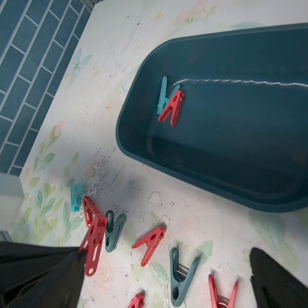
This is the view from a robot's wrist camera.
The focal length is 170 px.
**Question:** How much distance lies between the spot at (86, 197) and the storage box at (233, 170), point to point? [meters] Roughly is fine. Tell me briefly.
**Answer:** Around 0.27 meters, point to point.

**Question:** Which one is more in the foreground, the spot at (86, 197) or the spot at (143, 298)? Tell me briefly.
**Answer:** The spot at (143, 298), by the look of it.

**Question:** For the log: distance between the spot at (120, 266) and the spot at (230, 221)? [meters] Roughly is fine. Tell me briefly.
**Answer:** Straight line: 0.18 meters.

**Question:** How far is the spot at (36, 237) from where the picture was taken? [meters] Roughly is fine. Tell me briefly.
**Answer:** That's 0.40 meters.

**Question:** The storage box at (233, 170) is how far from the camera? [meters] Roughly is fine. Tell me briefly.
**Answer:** Estimated at 0.21 meters.

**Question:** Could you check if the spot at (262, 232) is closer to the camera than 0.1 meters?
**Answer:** no

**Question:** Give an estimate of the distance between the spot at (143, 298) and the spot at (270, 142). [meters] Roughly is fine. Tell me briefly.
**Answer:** Estimated: 0.25 meters.

